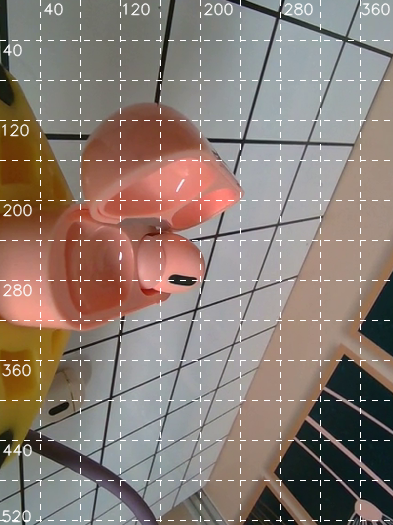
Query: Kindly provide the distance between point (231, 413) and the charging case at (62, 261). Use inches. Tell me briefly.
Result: Looks like 28.1 in.
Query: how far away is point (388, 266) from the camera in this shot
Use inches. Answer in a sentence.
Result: I'd say 17.9 in.
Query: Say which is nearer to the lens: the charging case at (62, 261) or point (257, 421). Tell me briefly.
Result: Should be the charging case at (62, 261).
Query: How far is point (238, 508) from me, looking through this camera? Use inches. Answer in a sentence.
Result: It's about 30.9 in away.
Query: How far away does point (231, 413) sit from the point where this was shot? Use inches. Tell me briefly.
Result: About 27.8 in.
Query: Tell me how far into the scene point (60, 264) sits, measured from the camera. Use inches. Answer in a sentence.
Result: It's roughly 2.2 in from the lens.
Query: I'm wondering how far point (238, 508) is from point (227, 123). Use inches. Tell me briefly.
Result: Looks like 31.3 in.
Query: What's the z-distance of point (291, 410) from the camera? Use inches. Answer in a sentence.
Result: It's roughly 24.5 in from the lens.
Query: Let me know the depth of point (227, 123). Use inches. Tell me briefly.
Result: About 12.3 in.
